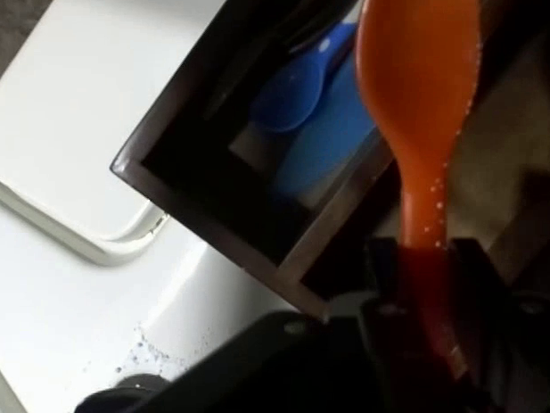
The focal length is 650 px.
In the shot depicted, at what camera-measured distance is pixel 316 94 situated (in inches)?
9.91

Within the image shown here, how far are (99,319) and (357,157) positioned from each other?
0.471 ft

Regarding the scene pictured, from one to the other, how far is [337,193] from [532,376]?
0.444 feet

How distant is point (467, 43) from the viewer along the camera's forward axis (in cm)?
15.2

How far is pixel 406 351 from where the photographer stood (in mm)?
106

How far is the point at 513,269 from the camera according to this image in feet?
0.81

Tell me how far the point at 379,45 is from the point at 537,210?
0.14m

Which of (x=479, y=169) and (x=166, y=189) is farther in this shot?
(x=479, y=169)

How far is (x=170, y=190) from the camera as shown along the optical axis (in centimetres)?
23.3

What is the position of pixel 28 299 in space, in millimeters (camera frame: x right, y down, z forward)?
(-119, 45, 325)

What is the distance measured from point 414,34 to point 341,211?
0.305 feet

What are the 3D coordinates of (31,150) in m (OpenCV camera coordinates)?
(-0.123, -0.029, 0.341)

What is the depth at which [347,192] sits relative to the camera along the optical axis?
0.23 m

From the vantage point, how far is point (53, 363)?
0.31 meters

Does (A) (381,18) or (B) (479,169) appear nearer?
(A) (381,18)

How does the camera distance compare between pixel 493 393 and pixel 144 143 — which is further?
pixel 144 143

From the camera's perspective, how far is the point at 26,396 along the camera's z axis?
0.32 metres

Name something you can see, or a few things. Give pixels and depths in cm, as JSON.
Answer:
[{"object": "small blue spoon", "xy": [289, 93], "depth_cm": 25.3}]
